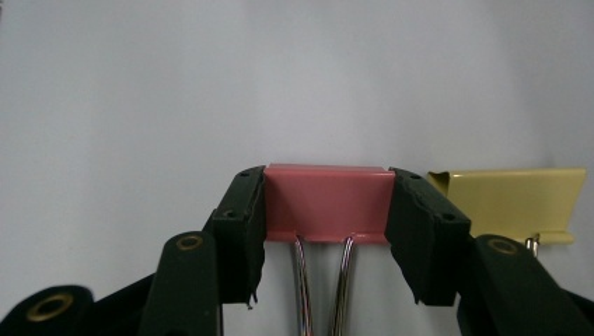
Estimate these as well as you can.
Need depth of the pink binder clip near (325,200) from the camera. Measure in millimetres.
~89 mm
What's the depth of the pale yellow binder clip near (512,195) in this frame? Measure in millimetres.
~84 mm
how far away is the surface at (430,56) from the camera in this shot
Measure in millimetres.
~133 mm
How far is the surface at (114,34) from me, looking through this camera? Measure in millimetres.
~143 mm
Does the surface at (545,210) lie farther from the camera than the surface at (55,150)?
no
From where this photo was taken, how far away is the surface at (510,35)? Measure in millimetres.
~135 mm
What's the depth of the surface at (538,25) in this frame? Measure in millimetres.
~135 mm
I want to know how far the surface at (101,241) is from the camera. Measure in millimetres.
~115 mm
